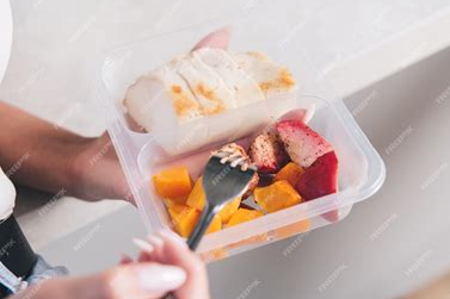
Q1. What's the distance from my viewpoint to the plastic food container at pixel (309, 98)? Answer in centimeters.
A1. 65.4cm or so.

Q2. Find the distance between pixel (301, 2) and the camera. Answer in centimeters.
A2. Estimated at 81.2cm.

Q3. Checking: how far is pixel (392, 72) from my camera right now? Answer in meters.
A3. It's roughly 0.794m from the lens.

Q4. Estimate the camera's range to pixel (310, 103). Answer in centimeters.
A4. The camera is 65.4cm from pixel (310, 103).

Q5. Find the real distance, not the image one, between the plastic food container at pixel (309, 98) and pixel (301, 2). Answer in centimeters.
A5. That's roughly 17.9cm.

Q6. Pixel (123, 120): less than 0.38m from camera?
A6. no

